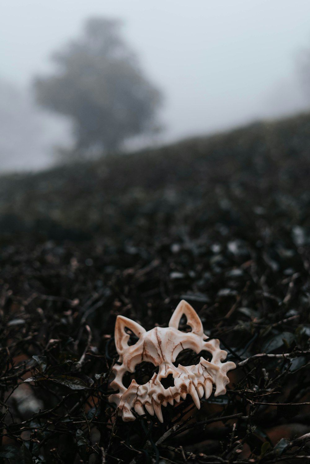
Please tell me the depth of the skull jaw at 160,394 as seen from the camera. roughly 0.607 metres
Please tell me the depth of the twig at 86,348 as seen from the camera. roughly 0.738 metres
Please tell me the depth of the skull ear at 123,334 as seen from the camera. roughly 0.685 metres
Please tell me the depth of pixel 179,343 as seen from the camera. roughly 0.664 metres
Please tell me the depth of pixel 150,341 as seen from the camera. roughly 0.653 metres
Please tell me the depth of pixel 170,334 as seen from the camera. roughly 0.662 metres
